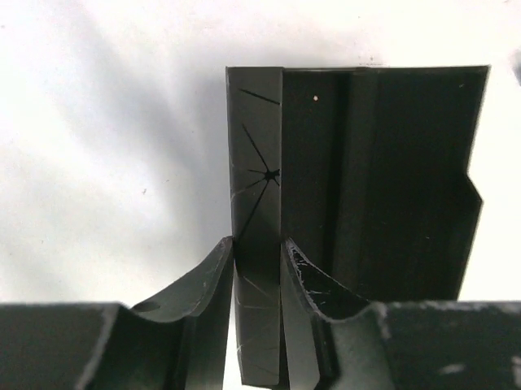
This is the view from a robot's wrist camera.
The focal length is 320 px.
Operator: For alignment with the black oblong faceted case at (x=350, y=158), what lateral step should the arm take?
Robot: Should be 0.049m to the right.
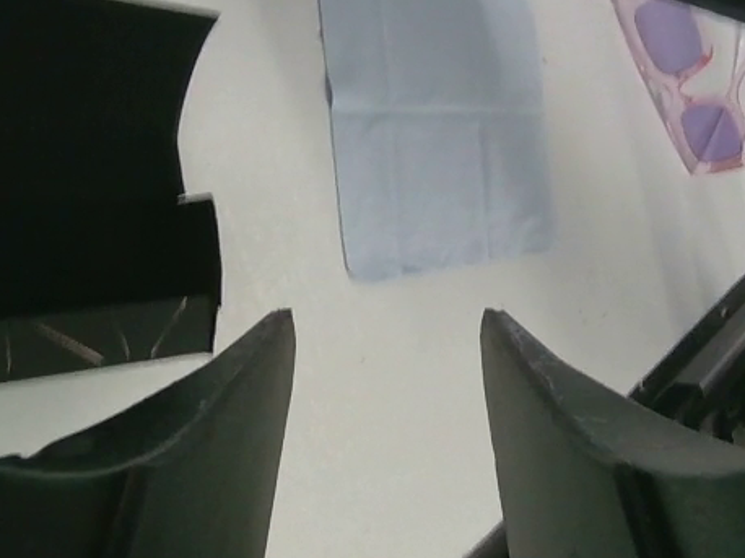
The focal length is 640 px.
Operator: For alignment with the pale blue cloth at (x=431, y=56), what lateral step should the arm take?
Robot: Should be 0.021m to the right.
